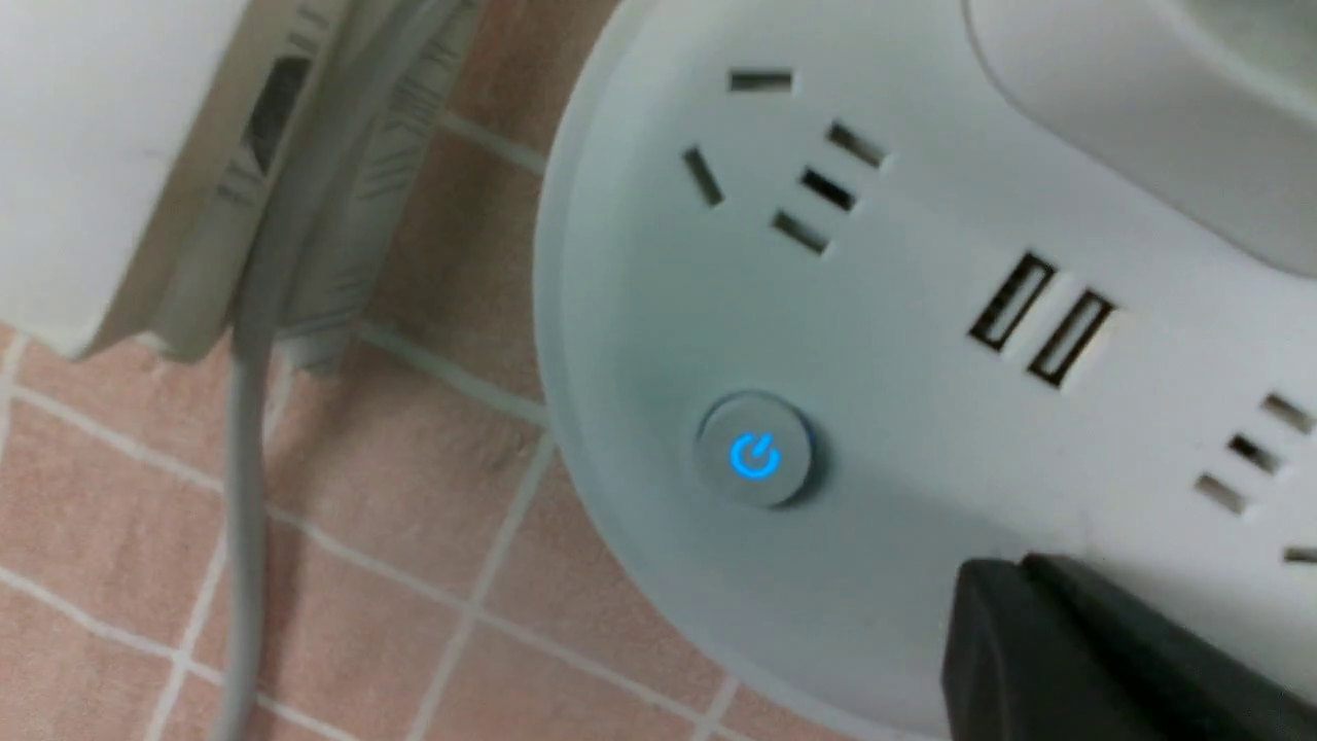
I'm curious how wide the blue-lit power button at column 752, row 446 is.
approximately 0.6 inches
From where this photo was taken, how far away is the blue-lit power button at column 752, row 446?
approximately 4.9 inches
